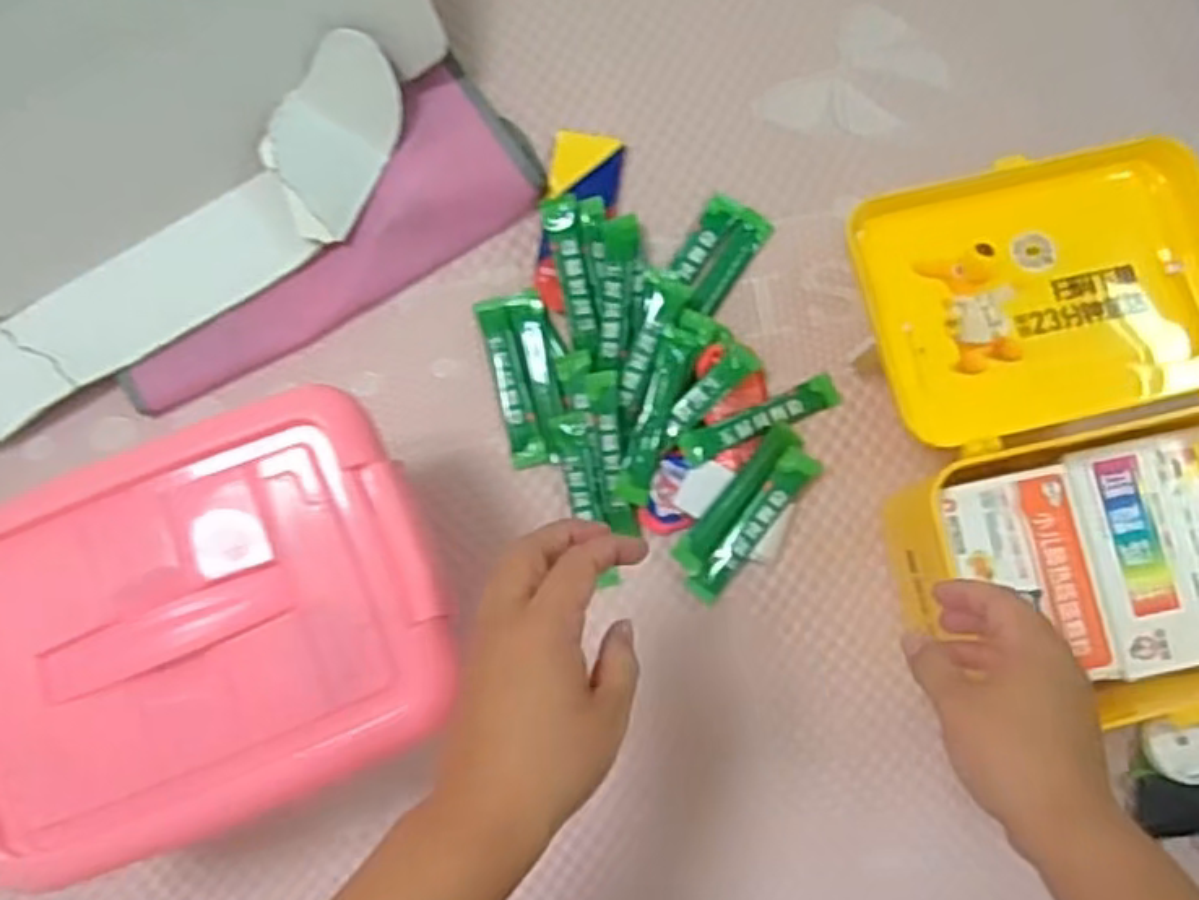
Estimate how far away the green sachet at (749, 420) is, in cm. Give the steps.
Opposite edges: (683, 452), (835, 387)
True size ≈ 11.1 cm
Size in the image = √((835 - 683)² + (452 - 387)²) = 165 px
Focal length ≈ 1000 px
Depth = focal length · true size / size in the image = 1000 · 11.1 / 165 = 67.3 cm
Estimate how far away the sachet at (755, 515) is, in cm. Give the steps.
Opposite edges: (810, 454), (694, 594)
True size ≈ 12.1 cm
Size in the image = √((810 - 694)² + (594 - 454)²) = 182 px
Depth = focal length · true size / size in the image = 1000 · 12.1 / 182 = 66.5 cm
